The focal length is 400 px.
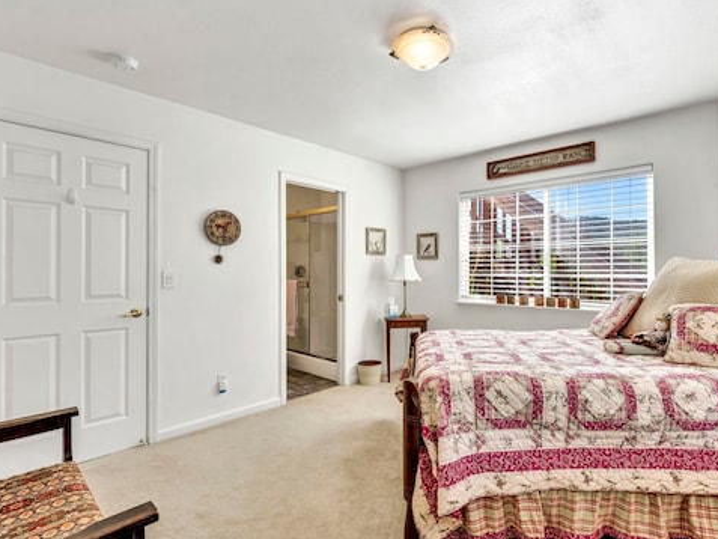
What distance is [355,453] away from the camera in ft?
8.79

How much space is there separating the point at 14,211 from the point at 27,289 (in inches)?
17.9

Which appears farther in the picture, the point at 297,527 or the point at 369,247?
the point at 369,247

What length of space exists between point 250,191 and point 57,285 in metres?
1.48

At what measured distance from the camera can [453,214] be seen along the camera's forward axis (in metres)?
4.48

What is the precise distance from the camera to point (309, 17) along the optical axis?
200 cm

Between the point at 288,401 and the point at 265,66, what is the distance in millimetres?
2804

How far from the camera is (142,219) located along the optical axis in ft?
9.88

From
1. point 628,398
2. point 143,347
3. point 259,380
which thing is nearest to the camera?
point 628,398

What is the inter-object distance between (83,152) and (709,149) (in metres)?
4.36

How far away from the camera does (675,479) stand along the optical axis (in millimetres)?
1471

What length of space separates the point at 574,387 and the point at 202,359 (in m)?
2.71

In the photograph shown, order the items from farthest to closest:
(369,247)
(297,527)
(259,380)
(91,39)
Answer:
1. (369,247)
2. (259,380)
3. (91,39)
4. (297,527)

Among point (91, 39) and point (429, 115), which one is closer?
point (91, 39)

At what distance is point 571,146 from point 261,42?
2.74 metres

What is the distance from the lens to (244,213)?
3527mm

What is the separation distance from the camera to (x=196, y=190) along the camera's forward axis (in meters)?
3.27

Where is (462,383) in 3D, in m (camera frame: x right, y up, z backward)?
(0.44, -0.47, -1.64)

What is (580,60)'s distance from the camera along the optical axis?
7.44 feet

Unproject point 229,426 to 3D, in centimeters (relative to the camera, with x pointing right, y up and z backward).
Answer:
(-99, -123, -327)

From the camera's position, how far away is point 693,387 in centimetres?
150

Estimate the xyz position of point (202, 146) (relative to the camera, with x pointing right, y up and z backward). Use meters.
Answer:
(-1.19, 0.95, -3.29)

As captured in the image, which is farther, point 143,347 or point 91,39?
point 143,347
